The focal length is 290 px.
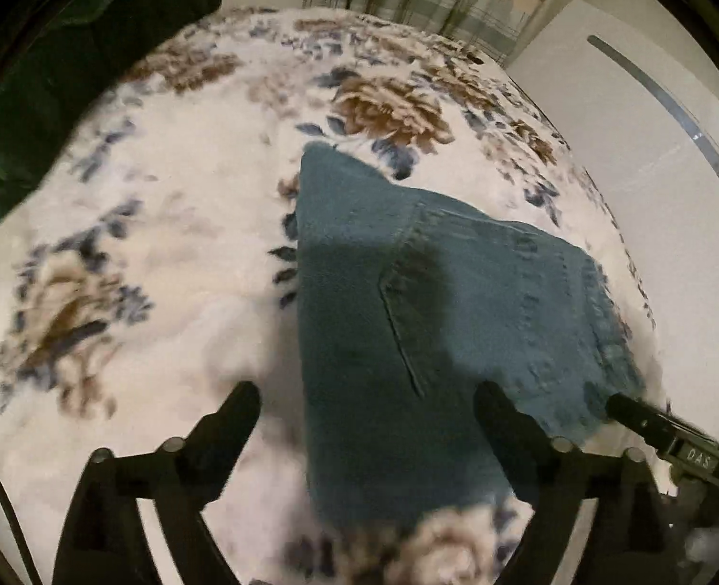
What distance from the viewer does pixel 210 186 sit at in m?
0.205

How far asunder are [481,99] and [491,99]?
44mm

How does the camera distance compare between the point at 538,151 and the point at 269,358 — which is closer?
the point at 269,358

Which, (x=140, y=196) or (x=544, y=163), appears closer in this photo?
(x=140, y=196)

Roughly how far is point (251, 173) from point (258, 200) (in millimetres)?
31

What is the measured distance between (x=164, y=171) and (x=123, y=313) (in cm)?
13.0

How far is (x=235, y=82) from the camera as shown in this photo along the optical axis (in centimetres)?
27.0

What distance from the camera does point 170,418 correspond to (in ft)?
0.445

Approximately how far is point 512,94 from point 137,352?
0.759m

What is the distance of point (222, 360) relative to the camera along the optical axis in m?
0.159

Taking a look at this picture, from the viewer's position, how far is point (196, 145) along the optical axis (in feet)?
0.715

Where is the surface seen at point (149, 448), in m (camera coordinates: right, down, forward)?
(-0.127, 0.093, 0.124)

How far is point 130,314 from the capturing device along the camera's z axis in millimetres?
151

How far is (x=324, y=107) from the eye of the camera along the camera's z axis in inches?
10.94

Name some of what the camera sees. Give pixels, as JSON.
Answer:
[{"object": "dark green garment", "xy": [72, 72]}, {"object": "folded blue denim pants", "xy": [426, 311]}, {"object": "white wall", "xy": [650, 120]}]

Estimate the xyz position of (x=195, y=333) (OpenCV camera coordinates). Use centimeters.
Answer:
(-10.2, 2.5, 16.0)

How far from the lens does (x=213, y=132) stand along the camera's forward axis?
8.98 inches

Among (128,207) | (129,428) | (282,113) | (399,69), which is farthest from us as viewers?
(399,69)
